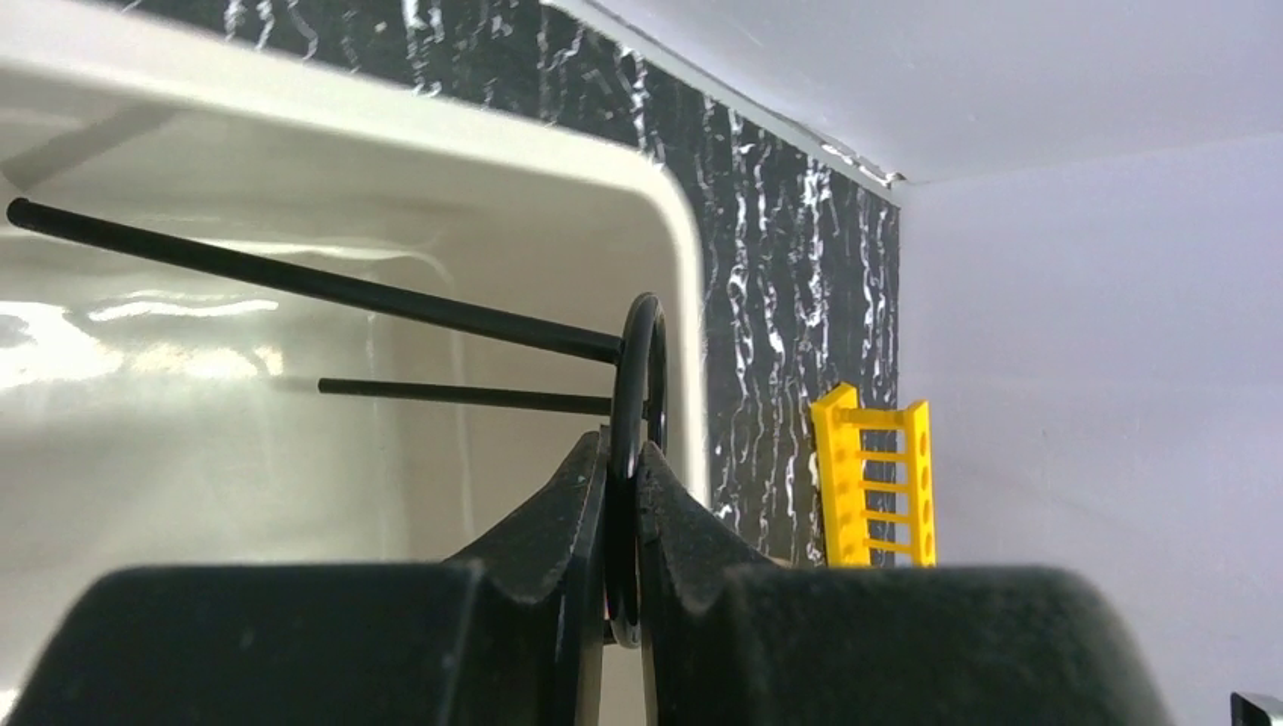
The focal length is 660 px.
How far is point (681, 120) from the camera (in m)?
0.444
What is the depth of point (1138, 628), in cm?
67.7
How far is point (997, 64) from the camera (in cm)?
50.1
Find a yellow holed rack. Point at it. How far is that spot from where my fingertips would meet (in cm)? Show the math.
Where the fingertips would meet: pixel (619, 447), depth ~ 14.9 cm
Yellow holed rack: pixel (840, 419), depth ~ 61.3 cm
Ahead = object depth - fingertip depth = 61.3 - 14.9 = 46.4 cm
Right of the fingertips ~ 20.0 cm
Down from the fingertips ~ 2.9 cm
Total distance = sqrt(ahead**2 + right**2 + down**2) = sqrt(46.4**2 + 20.0**2 + 2.9**2) = 50.6 cm
